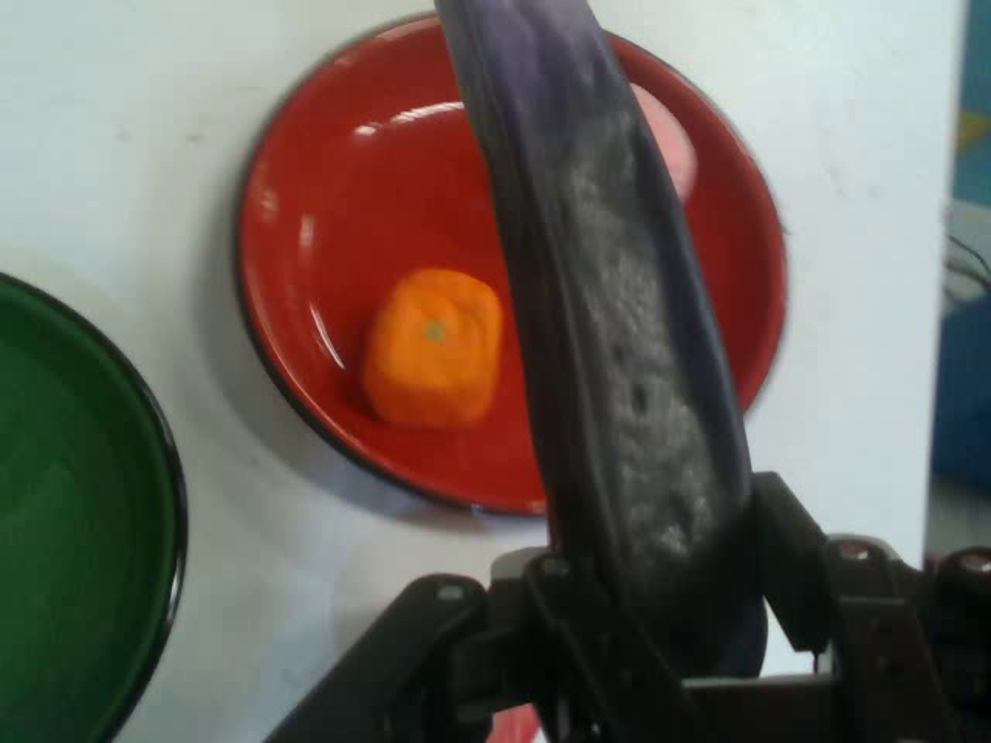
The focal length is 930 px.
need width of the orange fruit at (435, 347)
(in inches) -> Approx. 2.1 in
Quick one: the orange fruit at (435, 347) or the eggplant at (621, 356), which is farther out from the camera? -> The orange fruit
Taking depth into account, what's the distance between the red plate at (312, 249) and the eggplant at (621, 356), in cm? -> Approx. 27.0 cm
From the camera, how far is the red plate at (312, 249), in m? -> Approx. 0.409 m
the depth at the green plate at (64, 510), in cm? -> Approx. 36.0 cm
